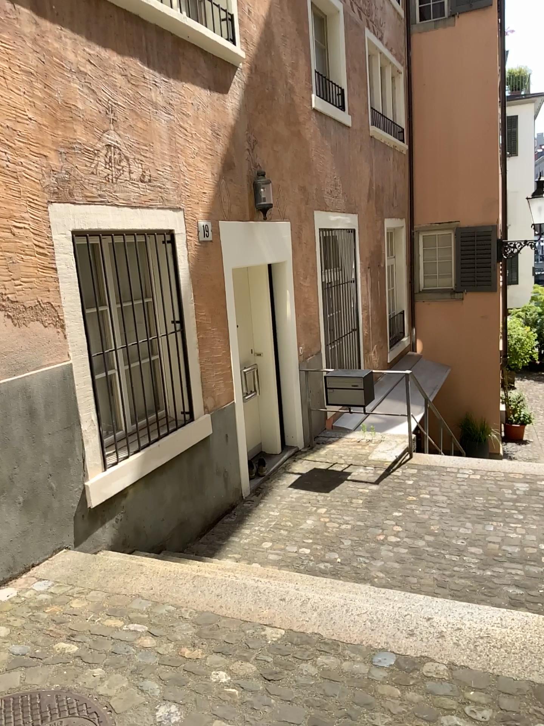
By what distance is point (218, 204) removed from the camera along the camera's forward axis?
4887 millimetres

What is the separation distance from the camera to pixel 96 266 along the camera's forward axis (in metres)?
3.86

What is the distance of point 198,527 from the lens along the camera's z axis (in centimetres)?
474

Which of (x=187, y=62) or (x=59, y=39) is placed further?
(x=187, y=62)

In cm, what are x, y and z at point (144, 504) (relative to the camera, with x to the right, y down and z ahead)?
(-86, 96, 404)

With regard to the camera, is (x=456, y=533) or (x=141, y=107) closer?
(x=141, y=107)

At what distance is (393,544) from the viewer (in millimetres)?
4324

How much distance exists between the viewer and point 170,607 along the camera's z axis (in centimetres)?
269

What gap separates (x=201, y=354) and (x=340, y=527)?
1724 mm

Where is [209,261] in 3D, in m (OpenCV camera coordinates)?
(-0.50, -0.79, 4.78)

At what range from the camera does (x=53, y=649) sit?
243 centimetres

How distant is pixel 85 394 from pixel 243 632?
169 centimetres

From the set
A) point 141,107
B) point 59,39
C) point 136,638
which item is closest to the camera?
point 136,638

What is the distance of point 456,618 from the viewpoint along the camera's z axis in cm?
248

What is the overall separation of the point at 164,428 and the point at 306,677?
2617mm

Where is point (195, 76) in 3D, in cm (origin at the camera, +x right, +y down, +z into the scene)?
(-59, -216, 458)

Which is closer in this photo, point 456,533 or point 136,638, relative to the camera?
point 136,638

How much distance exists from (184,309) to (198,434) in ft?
3.15

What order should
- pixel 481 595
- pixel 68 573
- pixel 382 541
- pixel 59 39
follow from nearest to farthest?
pixel 68 573, pixel 59 39, pixel 481 595, pixel 382 541

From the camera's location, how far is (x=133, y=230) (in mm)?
4129

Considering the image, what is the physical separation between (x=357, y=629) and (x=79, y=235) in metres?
2.67

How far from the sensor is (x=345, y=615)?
2.51 meters

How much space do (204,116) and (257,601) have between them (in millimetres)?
3652
